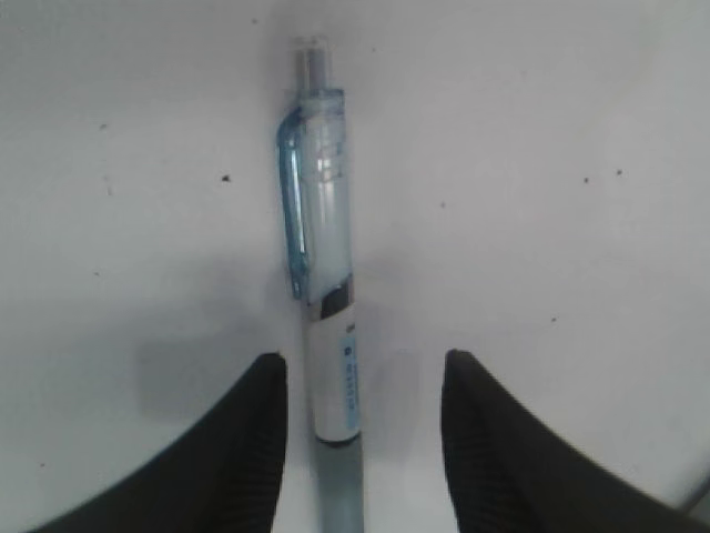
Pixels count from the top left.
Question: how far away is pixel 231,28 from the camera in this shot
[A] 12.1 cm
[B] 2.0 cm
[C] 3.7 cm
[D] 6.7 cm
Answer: A

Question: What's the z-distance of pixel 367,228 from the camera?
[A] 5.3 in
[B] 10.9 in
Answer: A

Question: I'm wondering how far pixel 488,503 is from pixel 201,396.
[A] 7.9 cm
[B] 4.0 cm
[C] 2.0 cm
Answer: A

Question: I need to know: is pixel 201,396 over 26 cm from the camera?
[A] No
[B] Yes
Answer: A

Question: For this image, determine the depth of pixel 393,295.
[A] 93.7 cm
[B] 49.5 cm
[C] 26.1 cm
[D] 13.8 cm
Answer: D

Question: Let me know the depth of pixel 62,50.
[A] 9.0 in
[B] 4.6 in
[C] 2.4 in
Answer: B

